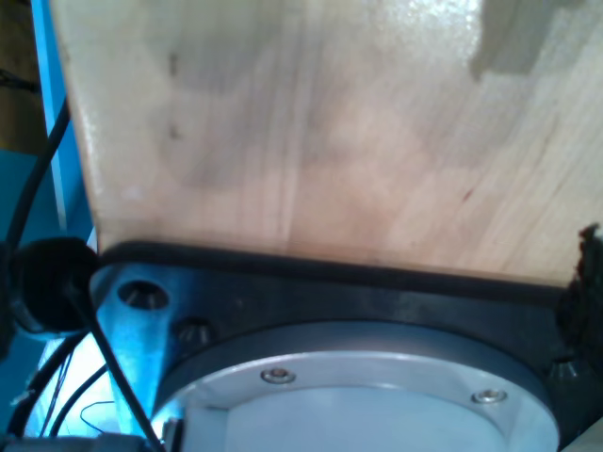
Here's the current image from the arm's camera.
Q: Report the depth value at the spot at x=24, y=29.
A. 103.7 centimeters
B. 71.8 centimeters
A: A.
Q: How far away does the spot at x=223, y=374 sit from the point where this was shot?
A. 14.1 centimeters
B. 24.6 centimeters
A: A.
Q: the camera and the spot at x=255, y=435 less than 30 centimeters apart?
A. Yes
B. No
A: A.
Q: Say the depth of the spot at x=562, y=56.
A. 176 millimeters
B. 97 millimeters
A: B.
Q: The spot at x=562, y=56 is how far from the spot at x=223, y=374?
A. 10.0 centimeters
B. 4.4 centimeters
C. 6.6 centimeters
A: A.
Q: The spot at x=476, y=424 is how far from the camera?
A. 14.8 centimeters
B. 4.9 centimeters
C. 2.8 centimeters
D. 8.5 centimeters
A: A.
